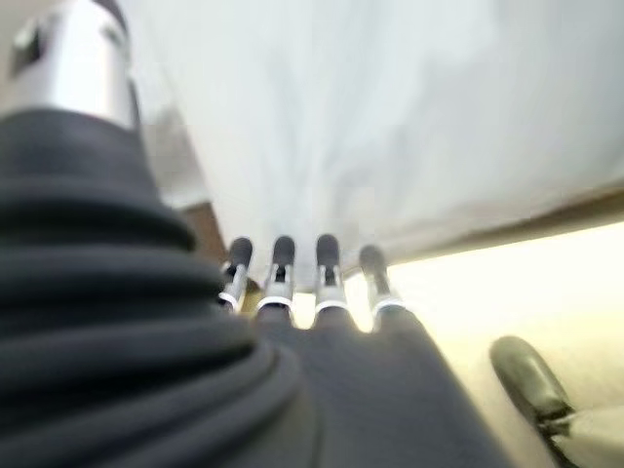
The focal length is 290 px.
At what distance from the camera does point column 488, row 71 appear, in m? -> ~0.197 m
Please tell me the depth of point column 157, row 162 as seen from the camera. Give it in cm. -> ~48.1 cm
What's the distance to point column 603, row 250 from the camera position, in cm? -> ~42.7 cm
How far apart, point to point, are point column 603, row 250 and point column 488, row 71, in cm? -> ~43.0 cm
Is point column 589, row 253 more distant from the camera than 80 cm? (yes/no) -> No
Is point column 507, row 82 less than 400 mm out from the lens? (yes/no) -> Yes
